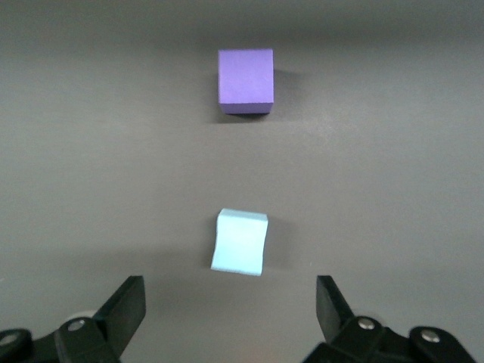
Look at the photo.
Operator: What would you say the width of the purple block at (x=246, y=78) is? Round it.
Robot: About 6 centimeters
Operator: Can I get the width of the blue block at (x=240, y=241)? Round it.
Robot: About 6 centimeters
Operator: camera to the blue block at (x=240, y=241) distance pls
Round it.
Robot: About 36 centimeters
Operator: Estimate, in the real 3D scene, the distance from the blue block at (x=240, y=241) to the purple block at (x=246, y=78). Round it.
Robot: About 19 centimeters
